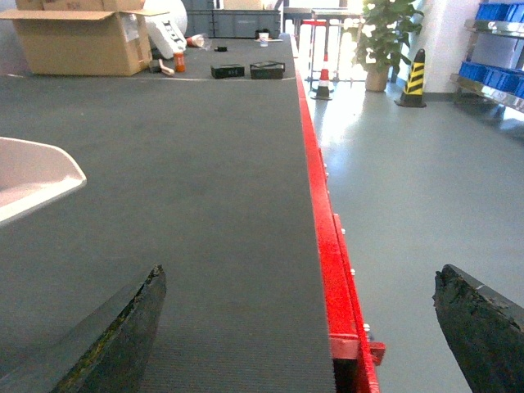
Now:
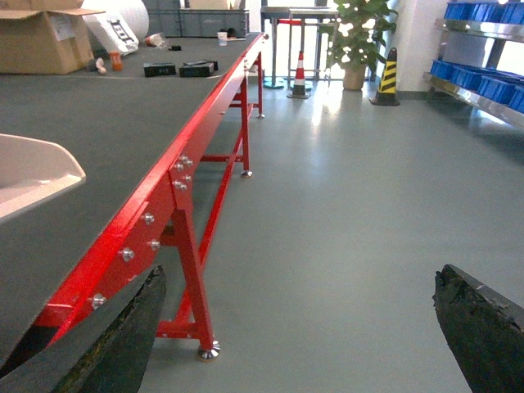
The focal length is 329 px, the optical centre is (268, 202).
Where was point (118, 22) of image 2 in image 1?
[168, 23]
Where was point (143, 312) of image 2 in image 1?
on the gripper
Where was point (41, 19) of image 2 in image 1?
[113, 19]
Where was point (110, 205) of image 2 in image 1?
[291, 214]
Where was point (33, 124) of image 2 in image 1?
[139, 126]
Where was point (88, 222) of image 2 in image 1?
[282, 232]
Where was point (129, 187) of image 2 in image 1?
[293, 194]
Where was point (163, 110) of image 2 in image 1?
[262, 113]
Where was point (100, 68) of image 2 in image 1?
[167, 69]
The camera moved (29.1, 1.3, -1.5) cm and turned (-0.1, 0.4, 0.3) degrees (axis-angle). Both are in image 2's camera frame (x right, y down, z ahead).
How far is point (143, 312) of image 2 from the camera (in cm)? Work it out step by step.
Match in image 1: it moves with the camera, so can't triangulate
Depth by eye ~ 8.4 cm
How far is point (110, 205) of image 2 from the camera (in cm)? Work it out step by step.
Match in image 1: (291, 214)
Lens distortion: small
Without the rotation = (291, 214) rotated by (0.1, -0.4, -0.3) degrees = (289, 213)
Disparity in x = 289 - 110 = 179 px
Pixels from centre = 289 - 268 = 21 px
Depth = (focal length * move right - pixels from centre * move ahead) / disparity = (329 * 29.1 - 21 * (-1.5)) / 179 = (9573.9 - (-31.5)) / 179 = 9605.4 / 179 = 53.7 cm
